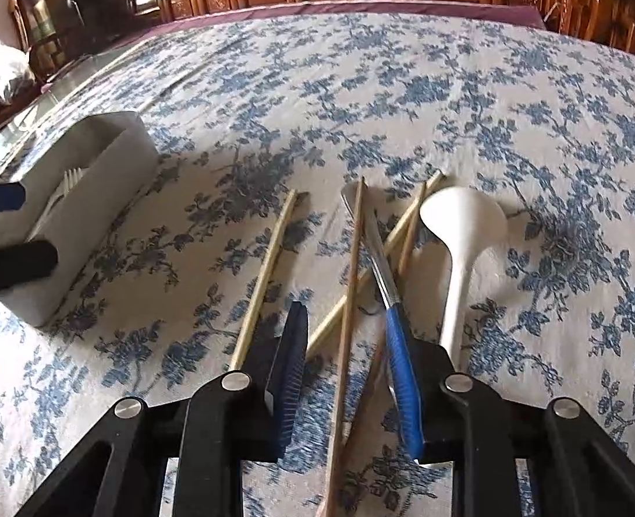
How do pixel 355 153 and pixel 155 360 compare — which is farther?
pixel 355 153

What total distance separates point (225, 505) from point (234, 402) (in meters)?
0.027

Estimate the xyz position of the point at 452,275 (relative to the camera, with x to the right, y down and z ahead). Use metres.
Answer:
(0.071, 0.010, 0.180)

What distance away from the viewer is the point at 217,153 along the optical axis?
1.000ft

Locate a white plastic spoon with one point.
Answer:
(459,241)

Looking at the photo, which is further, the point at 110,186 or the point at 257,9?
the point at 257,9

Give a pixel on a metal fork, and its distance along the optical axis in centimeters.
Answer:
[375, 253], 20.1 centimeters

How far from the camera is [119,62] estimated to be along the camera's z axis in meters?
0.617

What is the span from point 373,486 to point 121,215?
0.908 ft

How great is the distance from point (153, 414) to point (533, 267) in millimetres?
201

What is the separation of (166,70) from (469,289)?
1.829 ft

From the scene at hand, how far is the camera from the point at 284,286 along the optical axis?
0.683 feet

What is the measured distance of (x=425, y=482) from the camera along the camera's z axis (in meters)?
0.132

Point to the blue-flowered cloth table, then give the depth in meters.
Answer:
(552, 113), 0.269 meters

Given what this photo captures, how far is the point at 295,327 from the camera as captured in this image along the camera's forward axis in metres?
0.104

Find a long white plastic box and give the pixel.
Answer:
[115,165]

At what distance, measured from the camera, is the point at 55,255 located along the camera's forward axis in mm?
125

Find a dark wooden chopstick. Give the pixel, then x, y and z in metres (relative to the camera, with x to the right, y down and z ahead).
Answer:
(345, 329), at (0.014, 0.037, 0.183)

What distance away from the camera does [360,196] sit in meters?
0.229

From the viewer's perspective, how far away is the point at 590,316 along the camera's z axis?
15.6 cm

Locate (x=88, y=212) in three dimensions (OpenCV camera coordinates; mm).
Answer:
(-185, -32, 245)
